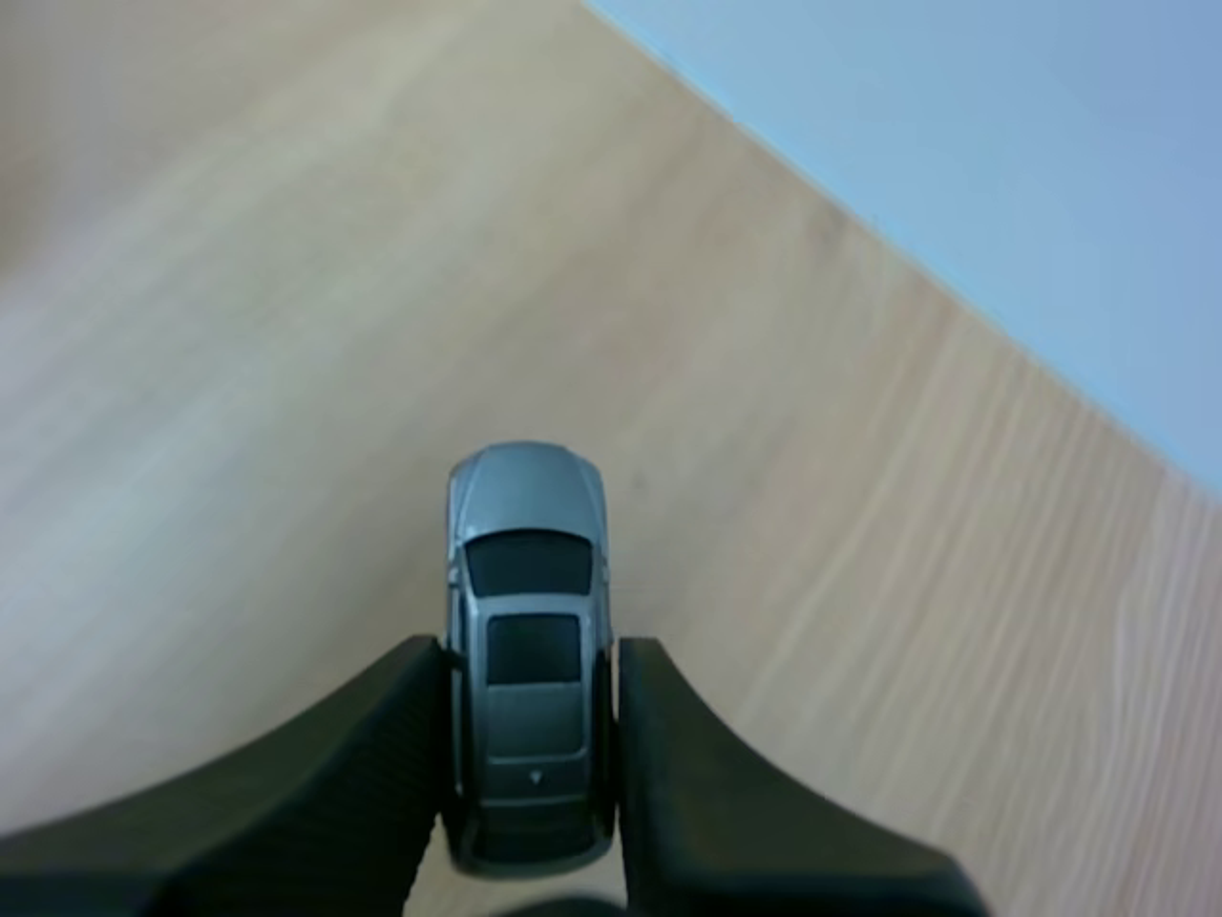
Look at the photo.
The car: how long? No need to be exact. approximately 0.07 m
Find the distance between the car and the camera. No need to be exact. approximately 0.11 m
